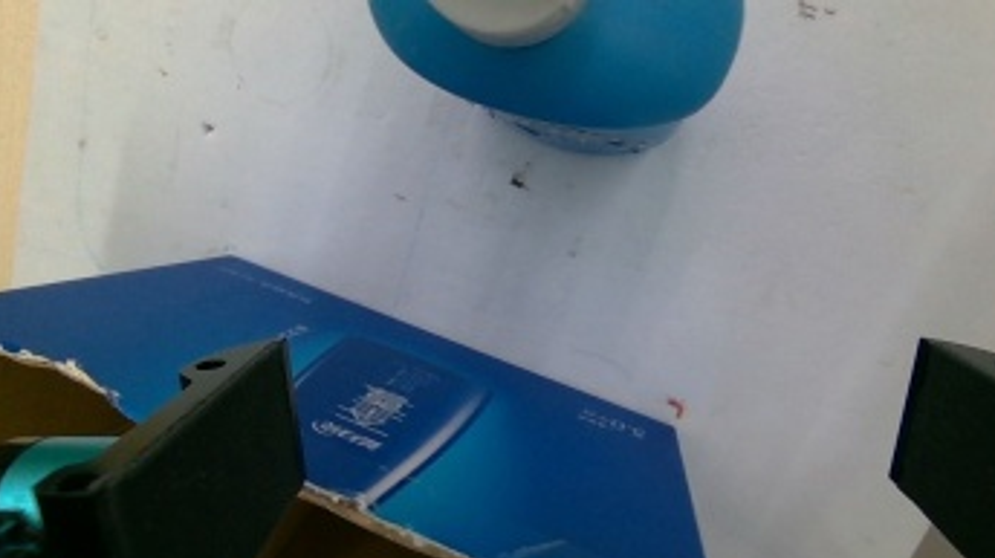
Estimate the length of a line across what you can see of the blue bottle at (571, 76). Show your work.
Real size ≈ 6.8 cm
Edges: (423, 76), (724, 76)
Size in pixels = 724 - 423 = 301 px
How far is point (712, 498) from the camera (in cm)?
32.5
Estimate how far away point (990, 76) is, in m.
0.263
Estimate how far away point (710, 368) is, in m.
0.308
